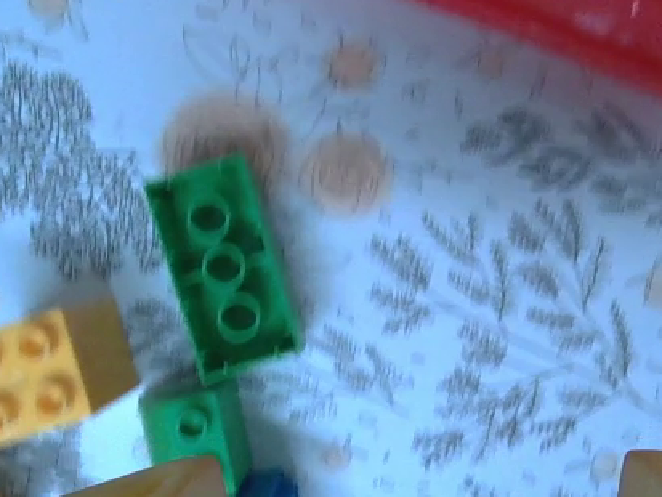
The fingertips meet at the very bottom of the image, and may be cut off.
How much should the claw move across and up or down to aim at the bin located at x=653, y=7, in inches? Roughly is fine. Positive means right and up.
=> 3, 2
In 3D, how far are the fingertips from the long green lego located at x=223, y=268, in inches? Roughly is fine.
=> 5
how far ahead of the gripper tips is the bin located at x=653, y=7 along its axis
Report lengths in inches. Roughly is fine.
=> 5
